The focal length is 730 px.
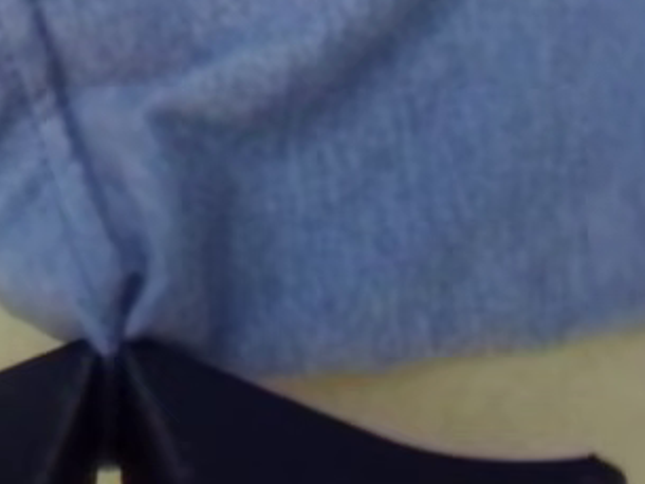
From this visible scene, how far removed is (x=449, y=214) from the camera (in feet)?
0.407

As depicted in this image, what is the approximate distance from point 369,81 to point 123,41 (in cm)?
4.0

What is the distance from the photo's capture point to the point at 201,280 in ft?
0.383

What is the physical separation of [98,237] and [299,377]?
44 mm

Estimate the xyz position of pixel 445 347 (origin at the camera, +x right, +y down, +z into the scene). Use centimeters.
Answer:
(2.3, 1.9, 13.0)

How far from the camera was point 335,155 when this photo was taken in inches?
4.72

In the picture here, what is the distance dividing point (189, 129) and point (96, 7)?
0.082 feet

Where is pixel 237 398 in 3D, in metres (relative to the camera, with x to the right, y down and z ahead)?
(-0.008, 0.016, 0.075)

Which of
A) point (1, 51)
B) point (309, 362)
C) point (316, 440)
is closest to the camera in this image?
point (316, 440)

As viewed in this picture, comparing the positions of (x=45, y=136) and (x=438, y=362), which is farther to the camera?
(x=438, y=362)

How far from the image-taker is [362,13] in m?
0.112

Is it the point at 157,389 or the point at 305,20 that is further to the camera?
the point at 305,20

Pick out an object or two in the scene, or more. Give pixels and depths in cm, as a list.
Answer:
- shirt (455,104): 12.0 cm

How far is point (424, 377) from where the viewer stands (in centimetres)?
13.4

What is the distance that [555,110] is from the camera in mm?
123

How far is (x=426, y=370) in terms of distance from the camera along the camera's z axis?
0.134 m

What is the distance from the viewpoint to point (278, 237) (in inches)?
4.78

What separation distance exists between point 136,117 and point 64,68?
14mm
